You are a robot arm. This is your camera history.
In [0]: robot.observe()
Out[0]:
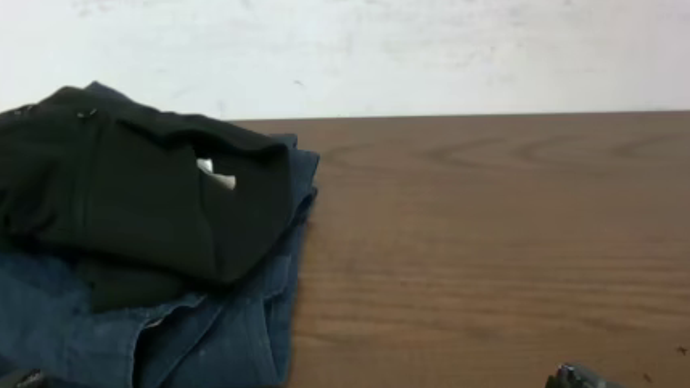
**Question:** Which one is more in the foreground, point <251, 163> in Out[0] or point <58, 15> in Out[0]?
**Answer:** Point <251, 163> in Out[0]

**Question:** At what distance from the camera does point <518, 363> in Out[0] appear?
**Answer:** 316 mm

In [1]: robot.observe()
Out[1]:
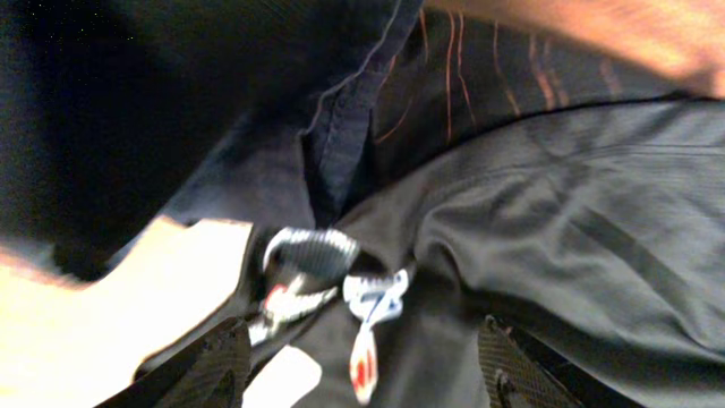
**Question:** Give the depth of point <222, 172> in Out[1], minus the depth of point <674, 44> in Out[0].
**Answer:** -538 mm

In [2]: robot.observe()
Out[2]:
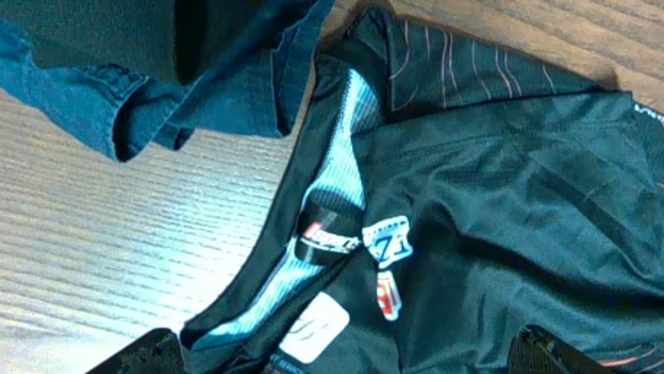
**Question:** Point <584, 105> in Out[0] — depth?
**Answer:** 659 mm

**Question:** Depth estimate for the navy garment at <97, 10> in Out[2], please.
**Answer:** 137 mm

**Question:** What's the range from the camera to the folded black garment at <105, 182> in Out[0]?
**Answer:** 258 mm

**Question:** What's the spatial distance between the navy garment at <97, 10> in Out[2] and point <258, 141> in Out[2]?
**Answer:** 117 mm

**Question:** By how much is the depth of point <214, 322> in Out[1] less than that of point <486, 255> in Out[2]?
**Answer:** 95 mm

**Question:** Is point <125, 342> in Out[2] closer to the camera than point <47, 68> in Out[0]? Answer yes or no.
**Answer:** Yes

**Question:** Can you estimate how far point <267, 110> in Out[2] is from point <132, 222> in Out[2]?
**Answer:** 105 mm

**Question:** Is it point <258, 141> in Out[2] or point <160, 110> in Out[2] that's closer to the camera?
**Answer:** Point <160, 110> in Out[2]

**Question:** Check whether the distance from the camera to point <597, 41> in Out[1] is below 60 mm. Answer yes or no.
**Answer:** No

